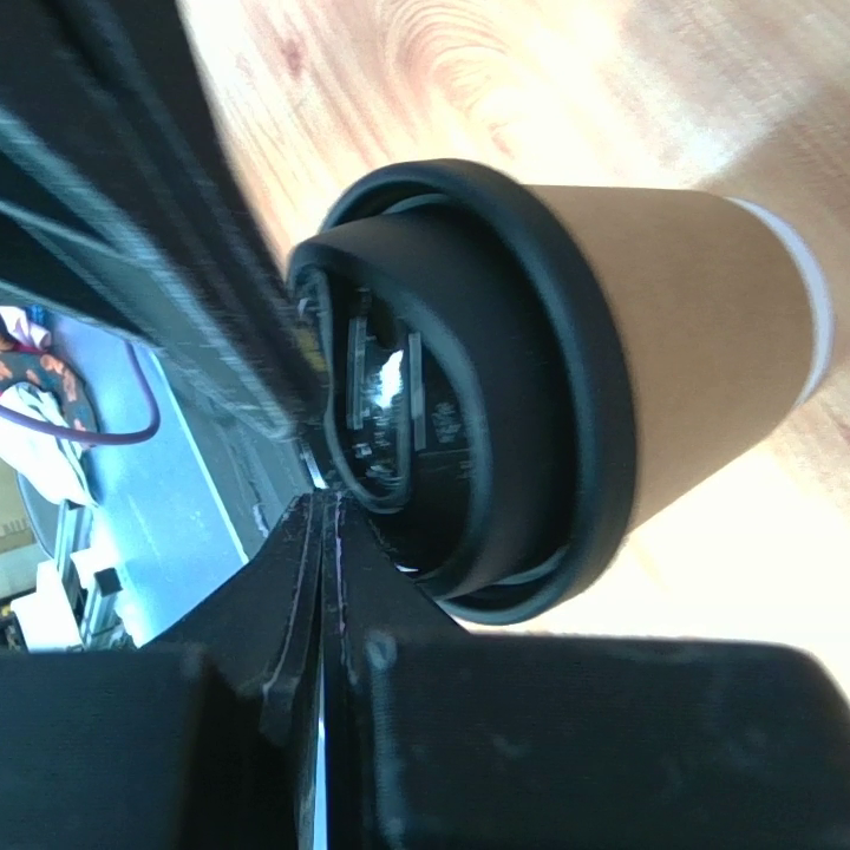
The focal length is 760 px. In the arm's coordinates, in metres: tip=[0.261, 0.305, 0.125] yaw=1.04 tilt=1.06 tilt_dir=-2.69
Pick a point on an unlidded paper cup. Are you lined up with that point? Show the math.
Unlidded paper cup: at (707, 273)
Going straight down, the gripper lands at: (665, 397)
Offset right in the image ≈ 0.036 m
Offset up in the image ≈ 0.044 m
Image right, in the arm's axes = (cos(yaw), sin(yaw)) = (cos(1.04), sin(1.04)) = (0.506, 0.862)
Image up, in the arm's axes = (-sin(yaw), cos(yaw)) = (-0.862, 0.506)
Move = offset right * image right + offset up * image up = 0.036 * (0.506, 0.862) + 0.044 * (-0.862, 0.506) = (-0.020, 0.053) m
New position = tip + move = (0.261, 0.305) + (-0.020, 0.053) = (0.241, 0.358) m
Distance to move = sqrt((-0.020)^2 + 0.053^2) = 0.057 m
Lined up (within 0.02 m)? 0.057 >= 0.02, so no
